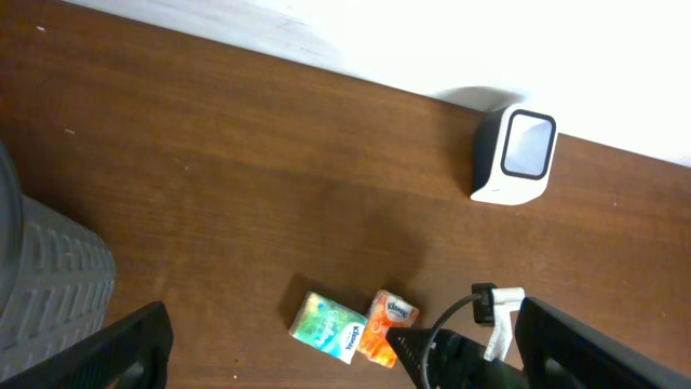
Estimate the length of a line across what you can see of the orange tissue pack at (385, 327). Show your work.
Actual size ≈ 7.8 cm
Endpoints: (370, 360), (400, 297)
Size in pixels = √((400 − 370)² + (360 − 297)²) = 70 px
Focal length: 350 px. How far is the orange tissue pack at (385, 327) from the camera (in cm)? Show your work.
Depth = focal length × actual size / size in pixels = 350 × 7.8 / 70 = 39.0 cm
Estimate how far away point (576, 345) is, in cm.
7.1
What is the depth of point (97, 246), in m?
0.33
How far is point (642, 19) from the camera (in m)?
0.34
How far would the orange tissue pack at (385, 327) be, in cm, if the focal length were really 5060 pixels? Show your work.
Depth = focal length × actual size / size in pixels = 5060 × 7.8 / 70 = 563.8 cm
